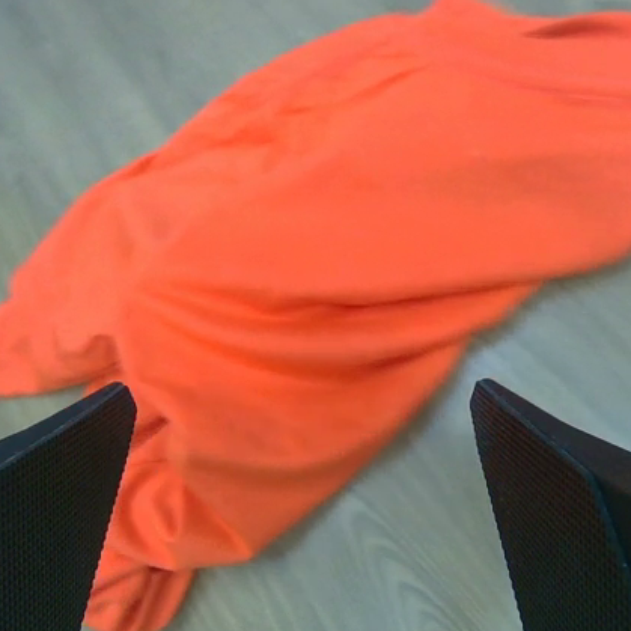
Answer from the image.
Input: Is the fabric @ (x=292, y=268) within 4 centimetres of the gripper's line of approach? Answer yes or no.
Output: No
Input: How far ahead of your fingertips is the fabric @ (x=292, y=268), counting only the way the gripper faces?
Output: 13.7 centimetres ahead.
